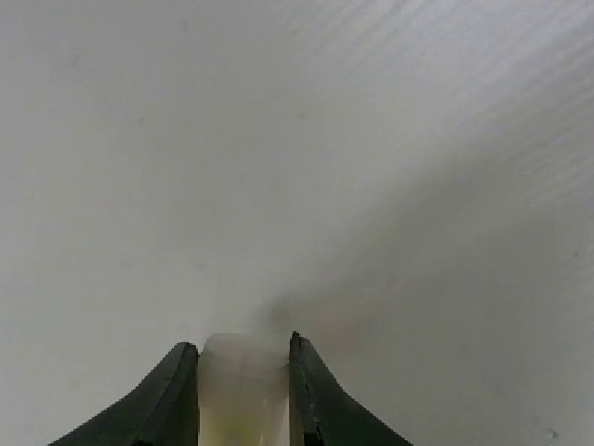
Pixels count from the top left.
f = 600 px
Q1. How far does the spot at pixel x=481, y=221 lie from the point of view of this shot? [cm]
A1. 16 cm.

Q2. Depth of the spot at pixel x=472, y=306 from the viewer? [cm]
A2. 16 cm.

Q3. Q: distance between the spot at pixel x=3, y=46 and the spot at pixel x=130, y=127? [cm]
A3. 5 cm.

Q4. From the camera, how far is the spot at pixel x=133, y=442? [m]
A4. 0.08 m.

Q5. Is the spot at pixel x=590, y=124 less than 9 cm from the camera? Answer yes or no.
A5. No.

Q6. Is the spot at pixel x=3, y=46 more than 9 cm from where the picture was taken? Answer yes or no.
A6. Yes.

